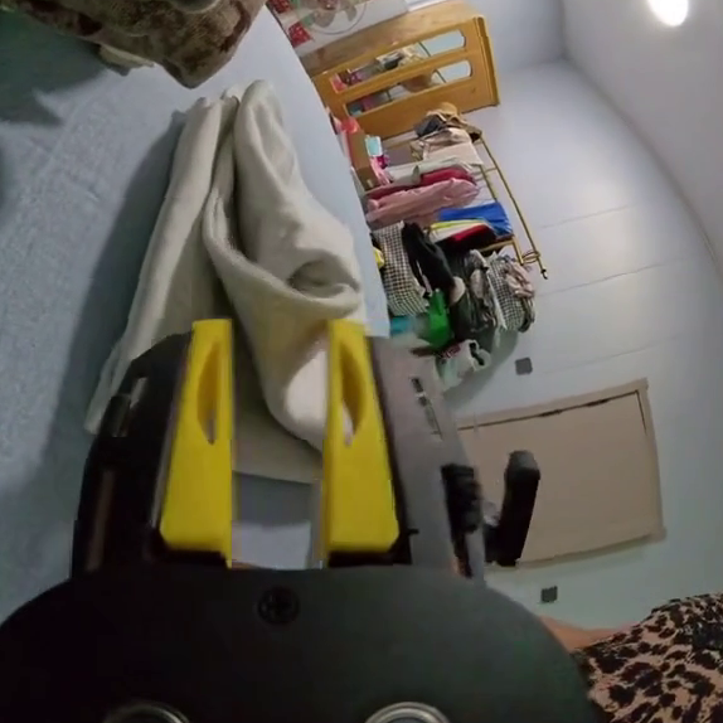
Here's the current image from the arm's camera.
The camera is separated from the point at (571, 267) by 2.41 meters.
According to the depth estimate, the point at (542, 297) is 2.45 meters from the camera.
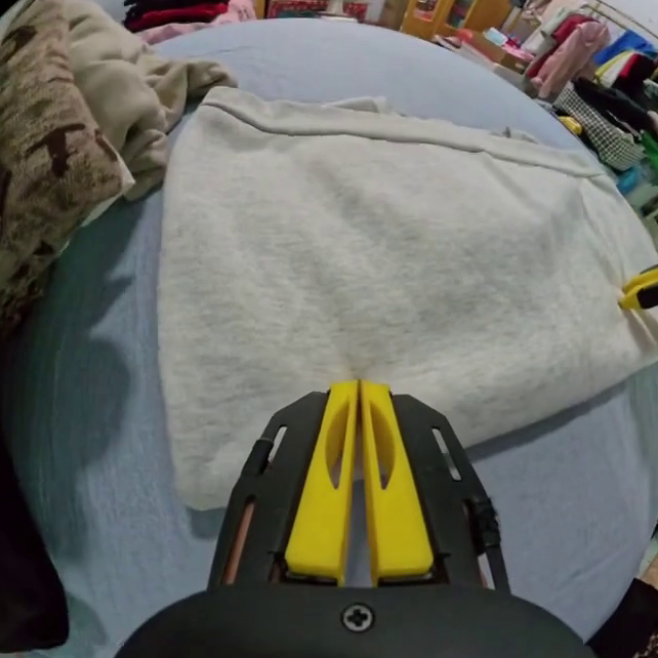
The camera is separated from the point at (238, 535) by 0.06 meters.
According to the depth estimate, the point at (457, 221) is 0.20 meters from the camera.
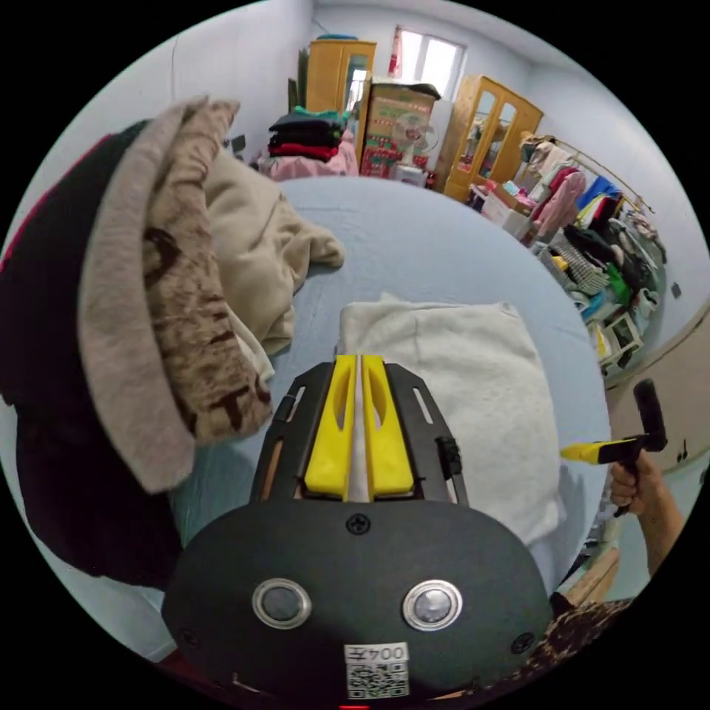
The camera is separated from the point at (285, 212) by 0.34 meters.
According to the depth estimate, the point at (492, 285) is 0.36 meters from the camera.
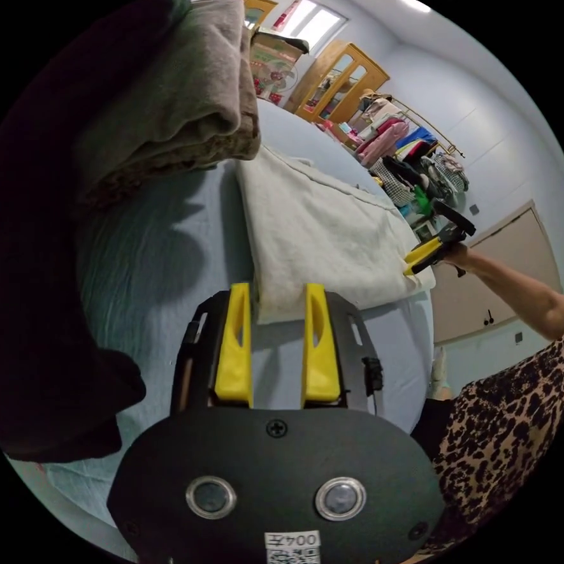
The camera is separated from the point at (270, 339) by 0.18 meters.
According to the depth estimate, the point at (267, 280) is 0.17 meters from the camera.
